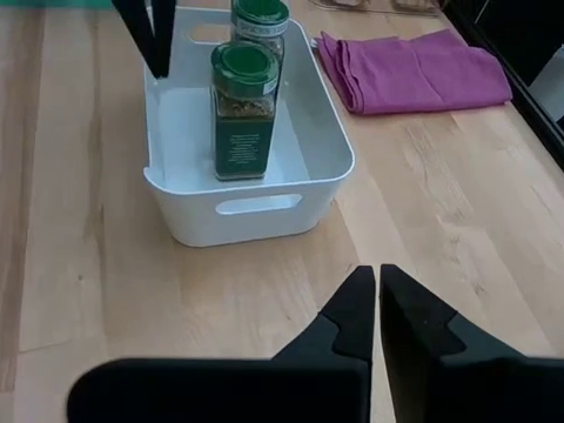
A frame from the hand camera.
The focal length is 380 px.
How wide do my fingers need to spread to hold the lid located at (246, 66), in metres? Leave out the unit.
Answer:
0.041
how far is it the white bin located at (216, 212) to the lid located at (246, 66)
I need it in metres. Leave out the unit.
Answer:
0.097
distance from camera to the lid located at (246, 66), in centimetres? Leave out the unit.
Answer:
24.9
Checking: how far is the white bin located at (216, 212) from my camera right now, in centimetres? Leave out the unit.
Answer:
25.3
